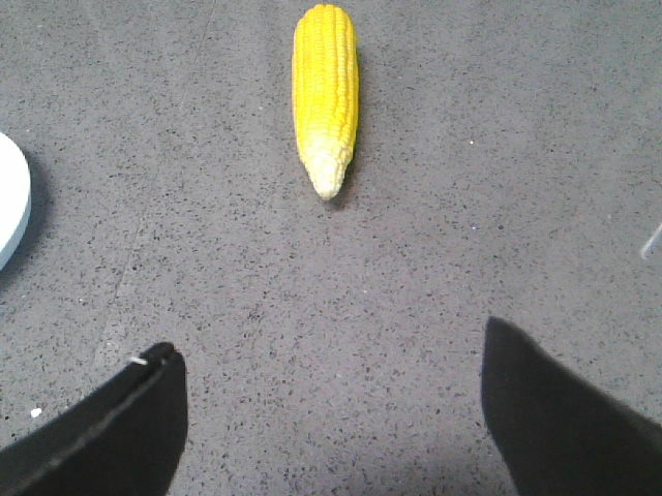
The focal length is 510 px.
Which way across the photo must the plate at (19,175) be dragged so that it reaches the corn? Answer right or left.
right

Based on this camera view, which vertical direction (down or up) increases the gripper's clearance from the corn?
down

Direction in the image for moving the corn to the plate at (19,175)? Answer up or down.
down

